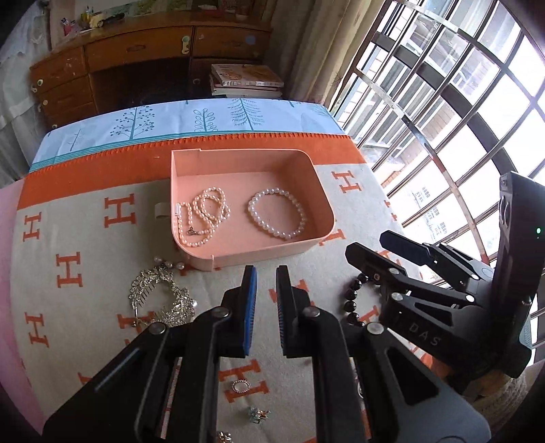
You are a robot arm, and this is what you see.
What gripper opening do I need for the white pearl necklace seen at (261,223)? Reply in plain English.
It's about 3.0 in across.
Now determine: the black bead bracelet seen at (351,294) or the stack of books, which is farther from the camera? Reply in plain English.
The stack of books is more distant.
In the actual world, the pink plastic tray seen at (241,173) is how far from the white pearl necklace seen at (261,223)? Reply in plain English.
Just about 3.1 in.
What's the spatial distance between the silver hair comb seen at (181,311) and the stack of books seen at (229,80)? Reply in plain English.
Roughly 27.4 in in a straight line.
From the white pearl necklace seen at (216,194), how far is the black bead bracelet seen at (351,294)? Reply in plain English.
8.4 in
